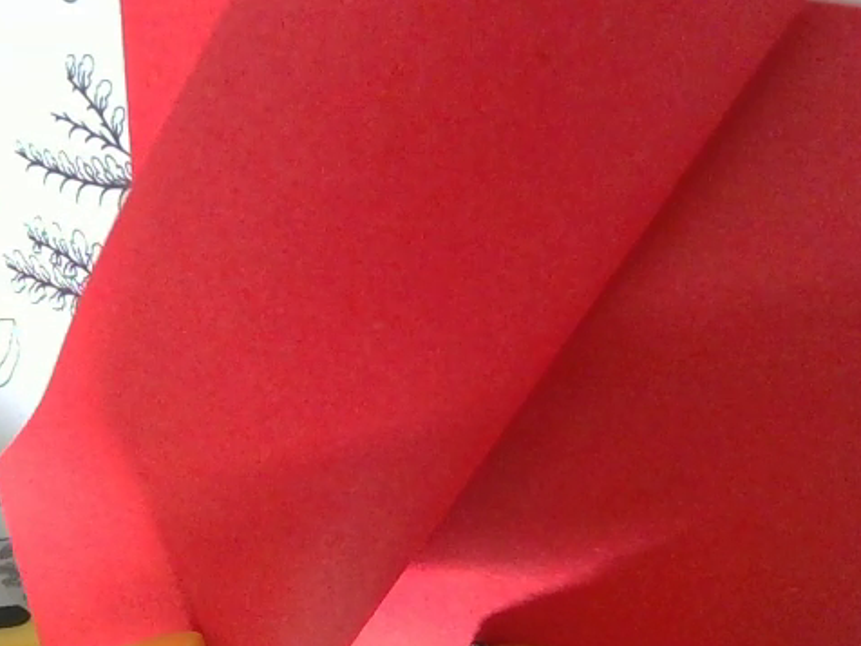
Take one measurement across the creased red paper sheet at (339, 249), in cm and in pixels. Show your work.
Actual size ~ 4.5 cm
Endpoints: (161, 124), (533, 385)
Size in pixels = sqrt((533 - 161)**2 + (385 - 124)**2) = 454 px
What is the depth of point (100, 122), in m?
0.086
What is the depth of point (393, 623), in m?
0.087
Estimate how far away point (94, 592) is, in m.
0.101
